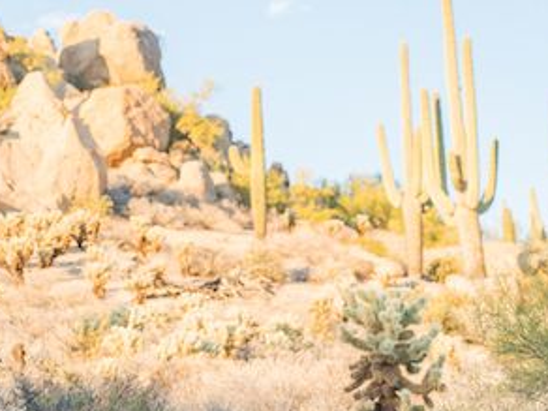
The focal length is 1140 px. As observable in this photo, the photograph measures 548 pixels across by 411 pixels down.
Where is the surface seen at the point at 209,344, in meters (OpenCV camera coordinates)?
(-0.78, 1.68, 13.79)

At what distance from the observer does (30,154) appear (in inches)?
1110

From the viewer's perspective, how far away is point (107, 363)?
11766 mm

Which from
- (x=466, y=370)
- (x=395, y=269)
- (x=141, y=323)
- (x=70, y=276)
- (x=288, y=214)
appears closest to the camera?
(x=466, y=370)

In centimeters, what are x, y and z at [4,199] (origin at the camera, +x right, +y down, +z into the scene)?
(-606, -12, 2536)

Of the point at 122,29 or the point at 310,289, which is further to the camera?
the point at 122,29

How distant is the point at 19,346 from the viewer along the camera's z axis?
477 inches

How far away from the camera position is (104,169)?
28451mm

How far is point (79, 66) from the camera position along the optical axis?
3918cm

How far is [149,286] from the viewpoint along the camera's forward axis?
18363mm

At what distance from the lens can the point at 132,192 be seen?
3026cm

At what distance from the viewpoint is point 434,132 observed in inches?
947

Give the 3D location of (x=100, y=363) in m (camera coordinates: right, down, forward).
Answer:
(-1.88, 1.71, 12.33)

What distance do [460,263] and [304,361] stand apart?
12287 millimetres

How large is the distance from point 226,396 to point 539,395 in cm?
364

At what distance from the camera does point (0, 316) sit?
1621 cm

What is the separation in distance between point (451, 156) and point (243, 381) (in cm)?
1215

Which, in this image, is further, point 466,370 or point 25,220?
point 25,220

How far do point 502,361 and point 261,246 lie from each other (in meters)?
15.9

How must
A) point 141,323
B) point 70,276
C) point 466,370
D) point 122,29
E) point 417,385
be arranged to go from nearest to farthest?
point 417,385
point 466,370
point 141,323
point 70,276
point 122,29

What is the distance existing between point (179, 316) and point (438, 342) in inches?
154

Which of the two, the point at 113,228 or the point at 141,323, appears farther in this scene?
the point at 113,228

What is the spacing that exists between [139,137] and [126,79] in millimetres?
5869
